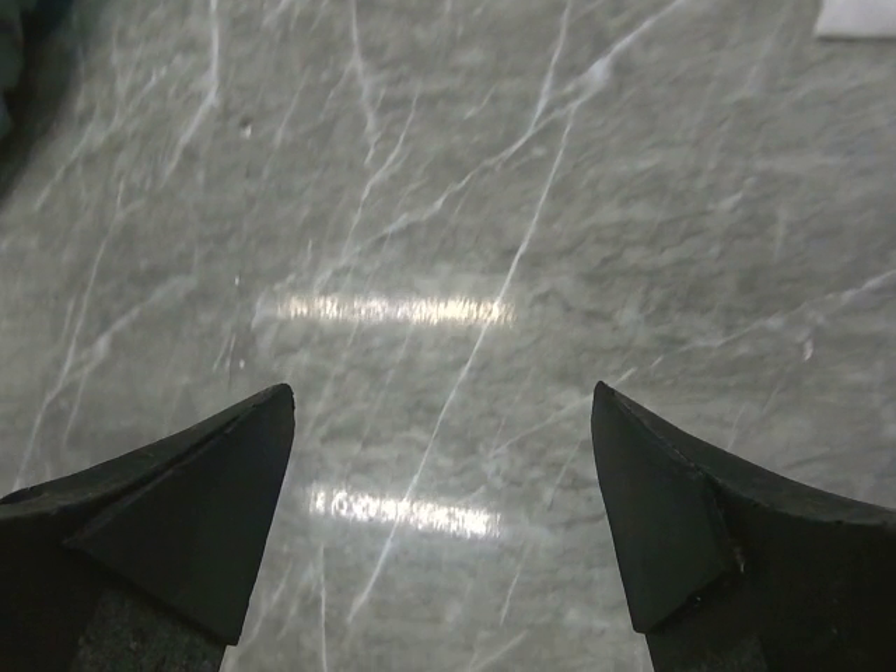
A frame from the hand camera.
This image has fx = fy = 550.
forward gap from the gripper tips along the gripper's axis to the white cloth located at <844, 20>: 220 mm
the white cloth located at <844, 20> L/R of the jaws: right
